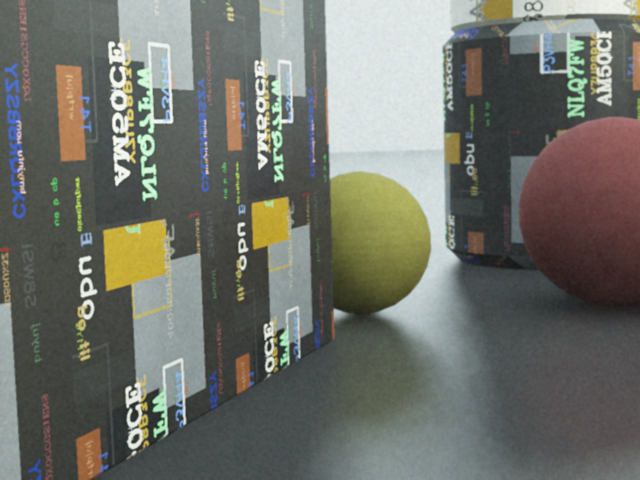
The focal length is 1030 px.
Judging by eye, the jar @ x=524, y=105 is 38.3cm from the camera.
The photo places the ball @ x=587, y=211 at a depth of 28.7cm.
The photo places pixel x=297, y=134 at a depth of 24.6cm.
The photo places pixel x=615, y=298 at a depth of 30.0cm.
